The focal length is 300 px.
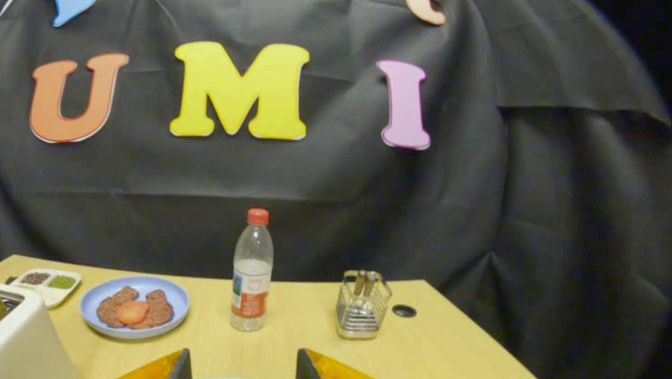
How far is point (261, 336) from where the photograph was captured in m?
0.415

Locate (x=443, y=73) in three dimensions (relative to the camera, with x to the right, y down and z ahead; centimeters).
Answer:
(39.1, -44.7, 87.4)

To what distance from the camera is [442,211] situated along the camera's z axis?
902mm

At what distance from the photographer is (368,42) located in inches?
31.77

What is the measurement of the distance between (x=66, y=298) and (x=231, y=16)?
0.916 metres

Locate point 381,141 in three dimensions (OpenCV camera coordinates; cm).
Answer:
(13.7, -15.8, 83.6)

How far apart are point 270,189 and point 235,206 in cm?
10.4

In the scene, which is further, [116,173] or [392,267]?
[392,267]

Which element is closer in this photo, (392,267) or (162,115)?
(162,115)

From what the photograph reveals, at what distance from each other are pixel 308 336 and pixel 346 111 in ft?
2.113

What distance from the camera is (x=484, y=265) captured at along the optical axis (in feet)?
3.051

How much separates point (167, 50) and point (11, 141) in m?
0.562

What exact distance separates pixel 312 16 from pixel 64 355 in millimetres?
1034

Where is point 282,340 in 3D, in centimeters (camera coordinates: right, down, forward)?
(-7.4, 28.0, 41.7)

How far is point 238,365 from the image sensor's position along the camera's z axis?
1.072 ft

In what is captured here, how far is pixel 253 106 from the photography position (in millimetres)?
720

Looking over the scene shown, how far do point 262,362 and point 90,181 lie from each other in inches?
25.98

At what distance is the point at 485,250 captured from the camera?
0.929m

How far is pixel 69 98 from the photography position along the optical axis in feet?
1.696

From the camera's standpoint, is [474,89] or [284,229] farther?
[474,89]

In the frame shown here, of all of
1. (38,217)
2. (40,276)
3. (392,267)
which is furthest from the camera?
(392,267)

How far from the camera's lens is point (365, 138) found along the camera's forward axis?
82.1cm

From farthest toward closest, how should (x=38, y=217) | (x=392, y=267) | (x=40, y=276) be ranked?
(x=392, y=267) > (x=38, y=217) > (x=40, y=276)
